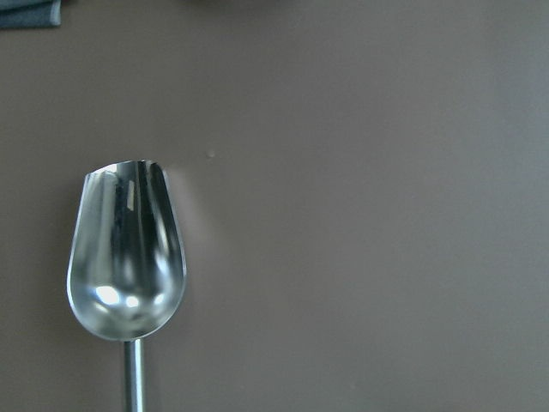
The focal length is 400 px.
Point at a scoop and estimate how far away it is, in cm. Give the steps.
Pixel: (126, 275)
Opposite edges: (68, 275), (183, 293)
Apparent size = sqrt((183 - 68)**2 + (293 - 275)**2) = 116 px
True size ~ 9.5 cm
Distance from the camera = focal length * true size / apparent size = 400 * 9.5 / 116 = 32.8 cm
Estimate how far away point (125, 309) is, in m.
0.326
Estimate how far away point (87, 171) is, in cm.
35.4
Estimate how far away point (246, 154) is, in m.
0.341
